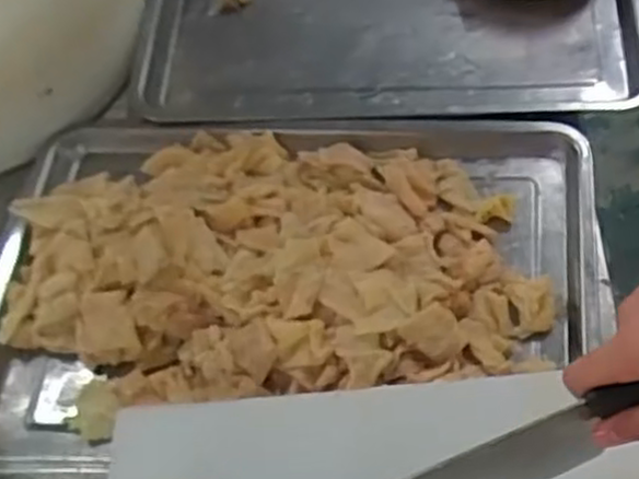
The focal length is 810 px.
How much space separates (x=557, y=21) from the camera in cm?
82.9

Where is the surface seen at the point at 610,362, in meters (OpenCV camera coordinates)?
(0.141, 0.059, 0.372)

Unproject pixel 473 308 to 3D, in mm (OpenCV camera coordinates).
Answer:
(124, 55, 638)

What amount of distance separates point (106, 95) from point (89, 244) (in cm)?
16.9

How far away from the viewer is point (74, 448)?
2.187 ft

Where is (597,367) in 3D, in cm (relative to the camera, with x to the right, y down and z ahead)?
(13.7, 6.3, 37.7)

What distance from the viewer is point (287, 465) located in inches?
20.39

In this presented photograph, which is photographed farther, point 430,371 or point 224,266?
point 224,266

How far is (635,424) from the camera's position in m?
0.381

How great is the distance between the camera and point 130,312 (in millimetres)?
683

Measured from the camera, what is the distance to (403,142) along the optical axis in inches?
29.39

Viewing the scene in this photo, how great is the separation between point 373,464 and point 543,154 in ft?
1.131

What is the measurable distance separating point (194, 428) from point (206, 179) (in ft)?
0.880

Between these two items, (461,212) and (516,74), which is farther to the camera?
(516,74)

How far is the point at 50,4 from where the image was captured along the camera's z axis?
2.655ft

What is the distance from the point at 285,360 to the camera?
613 millimetres

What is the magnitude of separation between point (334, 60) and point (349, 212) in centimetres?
20.6

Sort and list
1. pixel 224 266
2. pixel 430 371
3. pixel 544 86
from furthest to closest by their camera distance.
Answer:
pixel 544 86
pixel 224 266
pixel 430 371

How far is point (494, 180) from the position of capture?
718 millimetres

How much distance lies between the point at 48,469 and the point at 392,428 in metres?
0.277

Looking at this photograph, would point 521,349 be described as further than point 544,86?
No

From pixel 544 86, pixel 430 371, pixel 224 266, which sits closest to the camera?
pixel 430 371

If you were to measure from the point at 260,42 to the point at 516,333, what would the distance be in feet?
1.357
